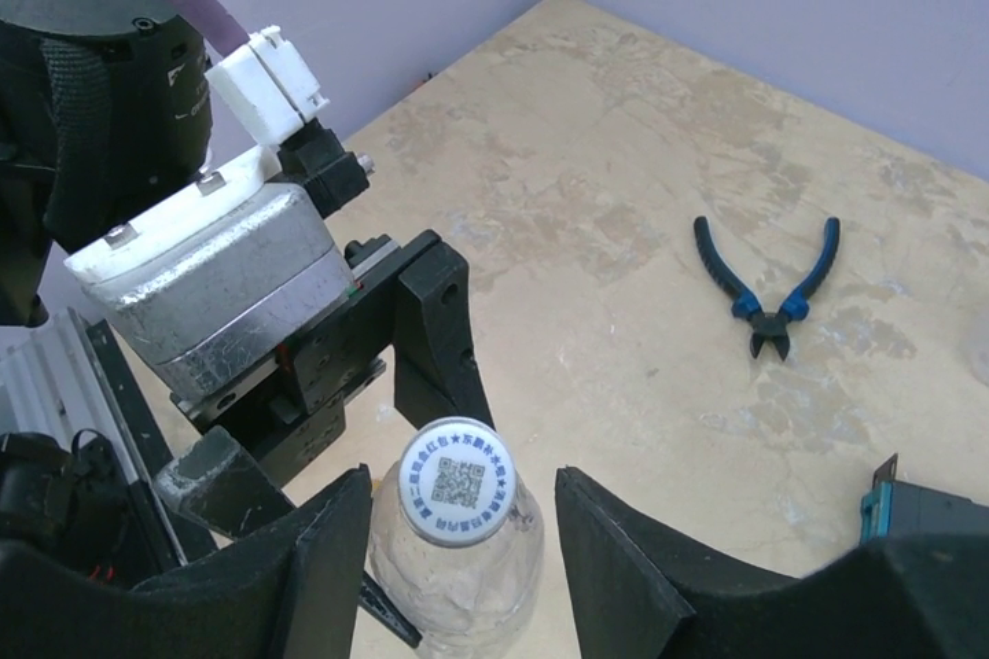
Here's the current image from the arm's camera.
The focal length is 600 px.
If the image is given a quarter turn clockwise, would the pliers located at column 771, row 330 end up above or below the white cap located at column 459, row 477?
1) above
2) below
2
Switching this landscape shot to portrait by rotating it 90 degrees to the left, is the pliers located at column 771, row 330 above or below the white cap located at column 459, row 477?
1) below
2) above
2
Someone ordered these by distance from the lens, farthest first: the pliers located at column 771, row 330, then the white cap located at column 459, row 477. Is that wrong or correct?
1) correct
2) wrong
1
